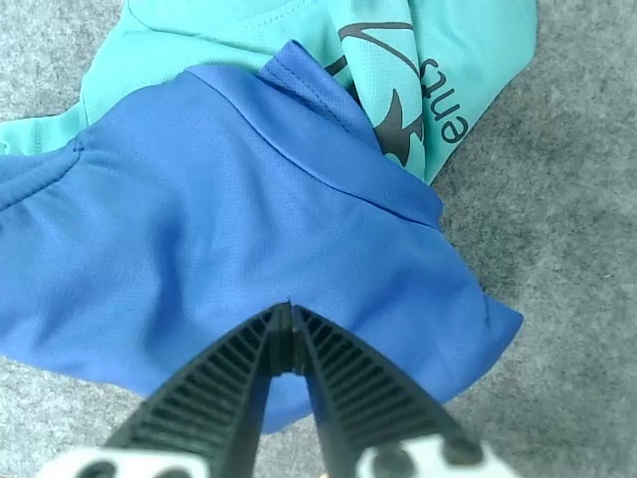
Is it the case that the point at <246, 102> is closer to the camera than the point at <500, 416>? Reply YES or NO. YES.
closer one? the point at <302, 175> / the point at <284, 354> The point at <284, 354>.
Let me check the distance from the point at <50, 141> to the point at <500, 416>. 28.3cm.
Who is nearer to the camera, the point at <50, 141> or the point at <330, 118>? The point at <330, 118>.
Is the separation between the point at <388, 102> and the camera under 42cm? Reply YES or NO. YES.
